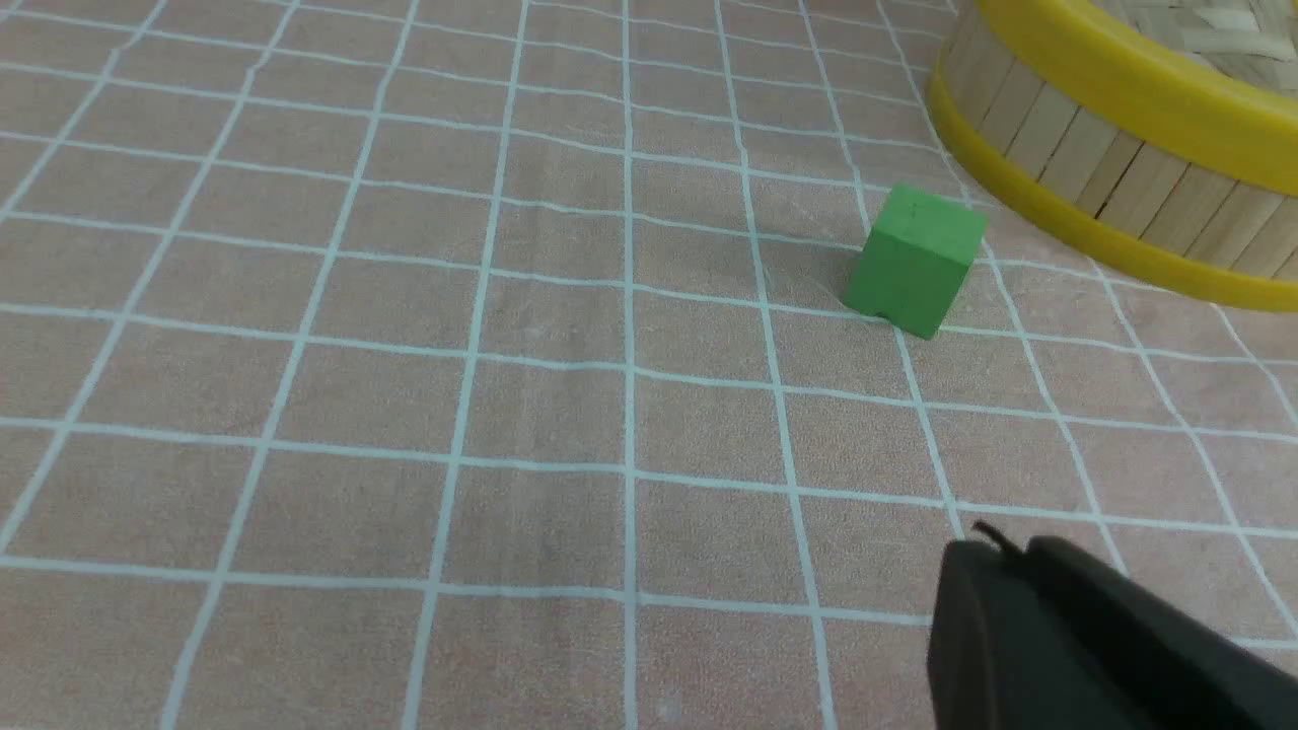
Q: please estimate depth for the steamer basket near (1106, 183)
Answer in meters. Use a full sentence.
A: The estimated depth of the steamer basket near (1106, 183) from the camera is 0.362 m.
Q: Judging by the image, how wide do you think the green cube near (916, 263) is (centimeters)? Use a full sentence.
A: Measured across, the green cube near (916, 263) comes to 3.5 cm.
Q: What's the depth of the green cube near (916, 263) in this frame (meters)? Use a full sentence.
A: The range from the camera to the green cube near (916, 263) is 0.307 m.
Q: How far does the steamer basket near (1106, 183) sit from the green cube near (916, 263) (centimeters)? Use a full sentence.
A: The distance separating the green cube near (916, 263) and the steamer basket near (1106, 183) is roughly 11.2 cm.
